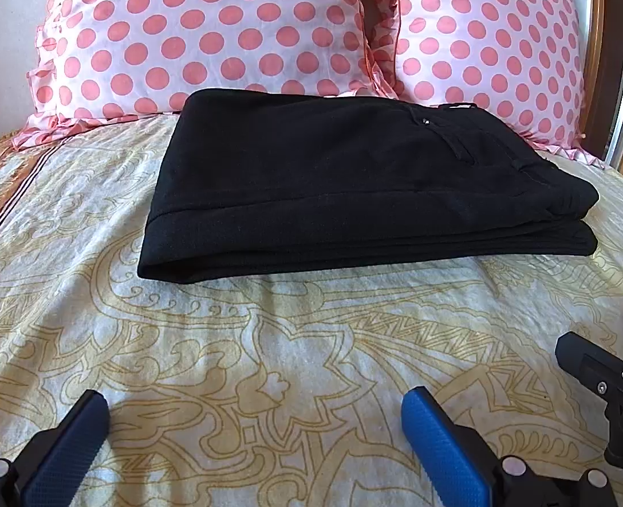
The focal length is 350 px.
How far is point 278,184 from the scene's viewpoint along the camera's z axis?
0.602ft

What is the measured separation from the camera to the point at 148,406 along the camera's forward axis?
0.10 m

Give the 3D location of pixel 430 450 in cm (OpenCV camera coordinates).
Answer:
(3.5, 5.2, 8.2)

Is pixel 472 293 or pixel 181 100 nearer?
pixel 472 293

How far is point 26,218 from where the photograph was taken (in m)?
0.19

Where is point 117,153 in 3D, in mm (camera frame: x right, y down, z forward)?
(-166, -93, 267)

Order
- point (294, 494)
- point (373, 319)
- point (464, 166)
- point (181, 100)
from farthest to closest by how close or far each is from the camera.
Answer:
point (181, 100), point (464, 166), point (373, 319), point (294, 494)

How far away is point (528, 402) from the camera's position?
11.2cm

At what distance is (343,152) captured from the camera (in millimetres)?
224

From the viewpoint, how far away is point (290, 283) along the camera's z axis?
153mm

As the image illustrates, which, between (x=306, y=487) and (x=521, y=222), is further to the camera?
(x=521, y=222)

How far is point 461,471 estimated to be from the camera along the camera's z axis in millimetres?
66

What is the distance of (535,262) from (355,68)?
333 mm

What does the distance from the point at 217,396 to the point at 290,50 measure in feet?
1.29

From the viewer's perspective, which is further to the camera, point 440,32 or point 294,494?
point 440,32

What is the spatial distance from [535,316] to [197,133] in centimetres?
23.2

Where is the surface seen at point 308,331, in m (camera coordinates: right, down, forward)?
(-0.001, 0.029, 0.132)

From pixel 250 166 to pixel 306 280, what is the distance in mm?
83

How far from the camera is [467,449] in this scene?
2.75 inches

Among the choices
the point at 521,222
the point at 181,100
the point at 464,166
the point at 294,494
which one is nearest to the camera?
the point at 294,494

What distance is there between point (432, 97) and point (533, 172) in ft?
0.79

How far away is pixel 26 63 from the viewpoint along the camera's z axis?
0.37 m
